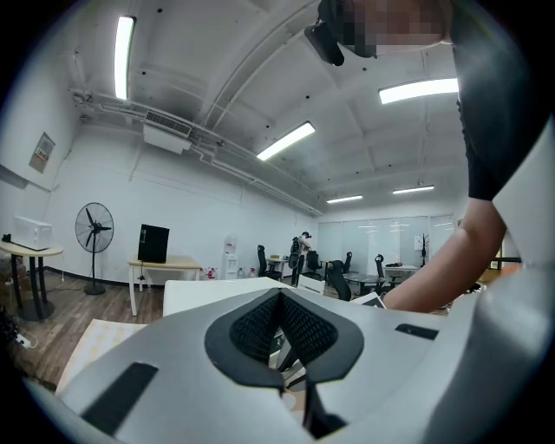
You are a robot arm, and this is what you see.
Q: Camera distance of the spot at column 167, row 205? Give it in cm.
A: 220.6 centimeters
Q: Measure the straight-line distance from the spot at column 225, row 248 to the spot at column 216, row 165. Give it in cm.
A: 191.7 centimeters
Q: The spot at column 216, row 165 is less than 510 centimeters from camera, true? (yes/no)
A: yes
